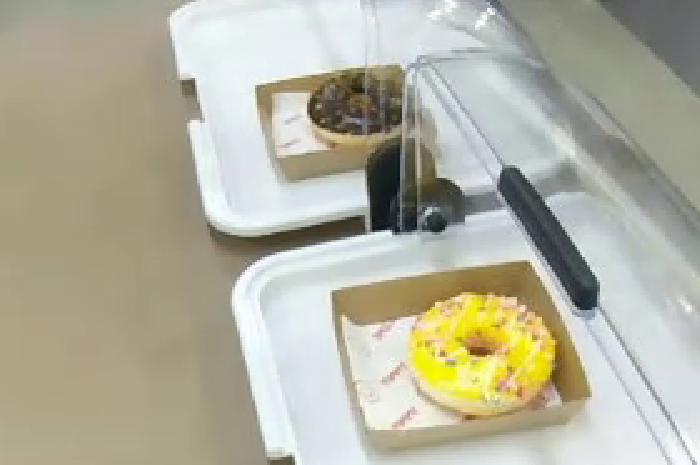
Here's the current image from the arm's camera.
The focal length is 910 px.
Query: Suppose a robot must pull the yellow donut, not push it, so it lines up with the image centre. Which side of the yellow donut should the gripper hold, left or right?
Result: Left.
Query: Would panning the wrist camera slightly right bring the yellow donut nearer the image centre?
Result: Yes.
